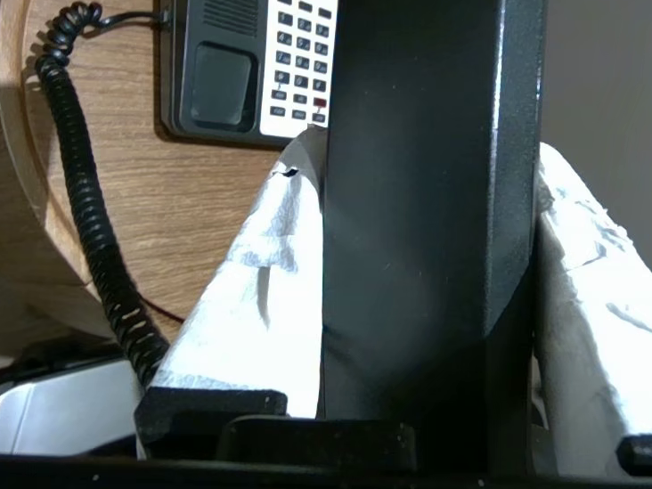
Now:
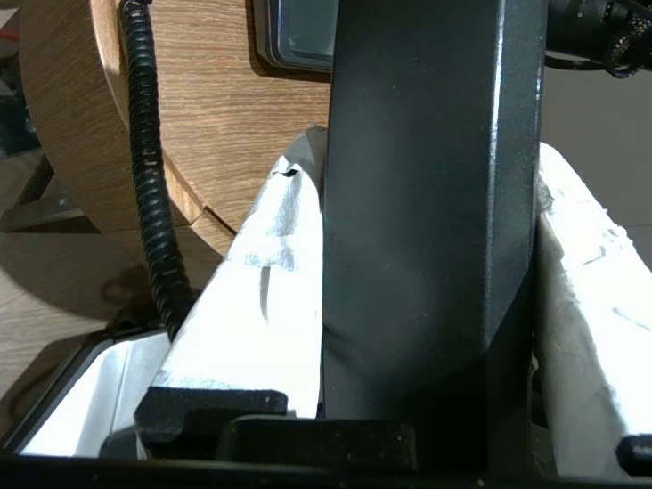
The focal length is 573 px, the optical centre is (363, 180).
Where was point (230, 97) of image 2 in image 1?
[134, 161]
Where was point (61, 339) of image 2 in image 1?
out of view
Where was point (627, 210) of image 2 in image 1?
hidden
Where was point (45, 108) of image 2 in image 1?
out of view
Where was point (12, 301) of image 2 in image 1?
out of view
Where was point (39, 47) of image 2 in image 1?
out of view
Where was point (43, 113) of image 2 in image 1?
out of view
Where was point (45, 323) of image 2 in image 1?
out of view
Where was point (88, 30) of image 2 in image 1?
out of view
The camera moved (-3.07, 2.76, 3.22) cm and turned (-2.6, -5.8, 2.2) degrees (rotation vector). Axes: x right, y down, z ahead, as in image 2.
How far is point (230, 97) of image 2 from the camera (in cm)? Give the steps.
Match in image 1: (134, 161)
Lens distortion: small
With the camera's turn undone = (134, 161) rotated by (2.6, 5.8, -2.2) degrees = (197, 143)
Disparity in y = 143 - 97 = 46 px
Pixels from centre = 143 - 180 = -37 px
Depth = (focal length · move down - pixels from centre · move ahead) / disparity = (573 · 2.76 - (-37) · 3.22) / 46 = (1581.48 - (-119.14)) / 46 = 1700.62 / 46 = 37.0 cm
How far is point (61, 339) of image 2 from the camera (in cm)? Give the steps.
Match in image 1: out of view, so can't triangulate
Depth by eye ≈ 81.7 cm
